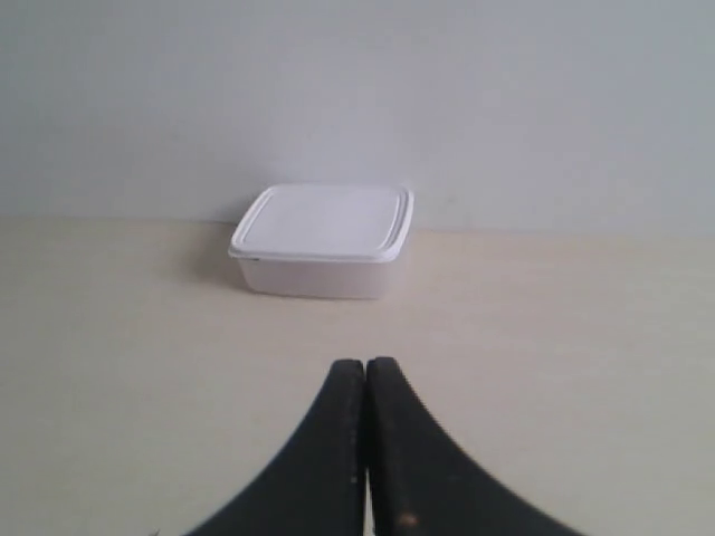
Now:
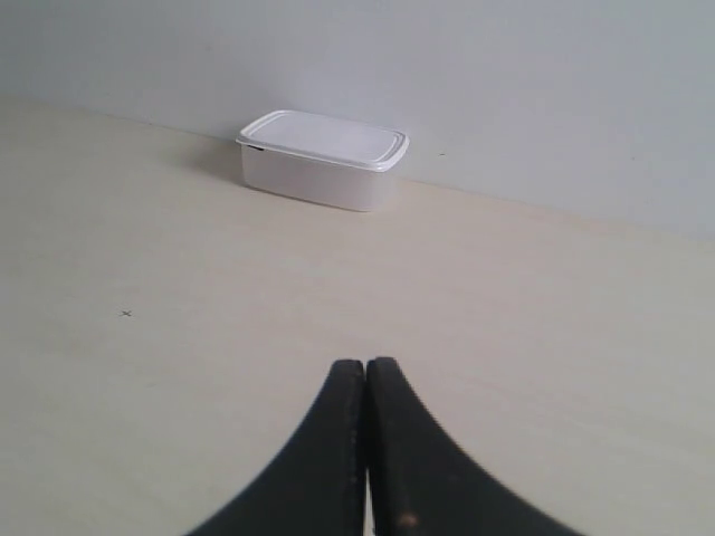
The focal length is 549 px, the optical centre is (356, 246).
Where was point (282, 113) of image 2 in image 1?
[272, 191]
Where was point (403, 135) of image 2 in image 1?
[407, 192]
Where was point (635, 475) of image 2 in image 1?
out of view
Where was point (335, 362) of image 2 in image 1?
on the gripper
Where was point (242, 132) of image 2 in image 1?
[234, 238]
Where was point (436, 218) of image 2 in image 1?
[459, 285]
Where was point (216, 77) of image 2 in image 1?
[192, 166]
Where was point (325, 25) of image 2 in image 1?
[293, 96]
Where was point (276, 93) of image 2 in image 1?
[259, 170]
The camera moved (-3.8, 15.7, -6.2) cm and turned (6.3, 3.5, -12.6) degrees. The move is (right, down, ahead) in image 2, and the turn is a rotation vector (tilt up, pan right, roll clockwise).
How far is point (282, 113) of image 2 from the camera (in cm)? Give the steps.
Match in image 1: (272, 191)
Lens distortion: small
Without the rotation = (272, 191) rotated by (-6.3, -3.5, 12.6) degrees = (246, 230)
Shift in y = 230 - 113 = 117 px
Pixels from centre = 230 - 246 = -16 px
Depth = (focal length * move down - pixels from centre * move ahead) / shift = (549 * 15.7 - (-16) * (-6.2)) / 117 = (8619.3 - 99.2) / 117 = 8520.1 / 117 = 72.8 cm
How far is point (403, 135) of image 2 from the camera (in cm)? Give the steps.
Match in image 1: (407, 192)
Lens distortion: small
Without the rotation = (407, 192) rotated by (-6.3, -3.5, 12.6) degrees = (377, 261)
Shift in y = 261 - 135 = 126 px
Pixels from centre = 261 - 246 = 15 px
Depth = (focal length * move down - pixels from centre * move ahead) / shift = (549 * 15.7 - 15 * (-6.2)) / 126 = (8619.3 - (-93)) / 126 = 8712.3 / 126 = 69.1 cm
